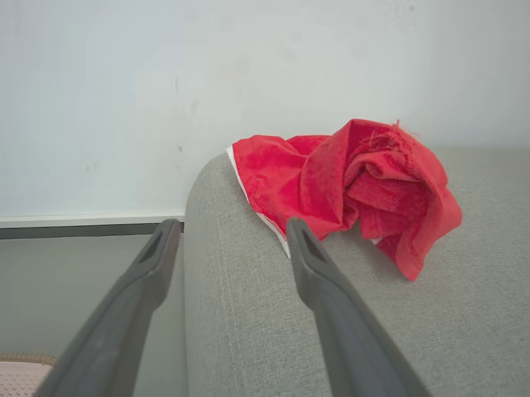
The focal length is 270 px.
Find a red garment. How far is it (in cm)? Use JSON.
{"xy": [364, 174], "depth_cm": 21.8}
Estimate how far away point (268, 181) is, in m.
0.302
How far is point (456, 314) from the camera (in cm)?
21.9
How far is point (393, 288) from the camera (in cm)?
23.5
